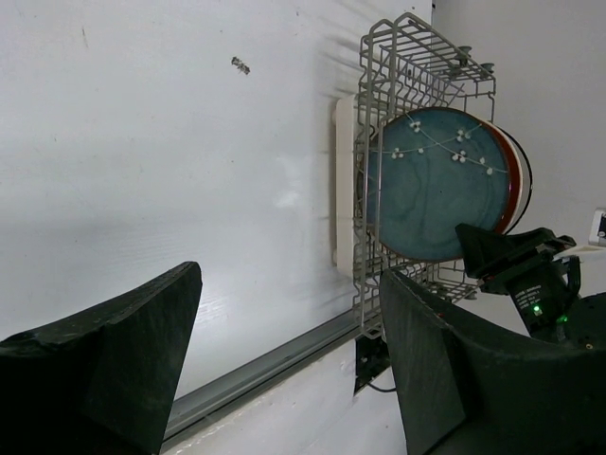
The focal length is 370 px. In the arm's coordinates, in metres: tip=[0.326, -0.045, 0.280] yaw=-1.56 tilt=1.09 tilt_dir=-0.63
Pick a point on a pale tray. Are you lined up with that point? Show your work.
Pale tray: at (342, 180)
Going straight down, the gripper lands at: (69, 230)
Gap right in the image ~ 0.372 m
Gap up in the image ~ 0.056 m
Image right, in the arm's axes = (cos(yaw), sin(yaw)) = (cos(-1.56), sin(-1.56)) = (0.011, -1.000)
Image up, in the arm's axes = (-sin(yaw), cos(yaw)) = (1.000, 0.011)
Move = gap right * image right + gap up * image up = 0.372 * (0.011, -1.000) + 0.056 * (1.000, 0.011) = (0.060, -0.371) m
Target = tip + move = (0.326, -0.045) + (0.060, -0.371) = (0.386, -0.416) m
Distance to move = sqrt(0.060**2 + (-0.371)**2) = 0.376 m
Lined up (within 0.02 m)? 0.376 >= 0.02, so no
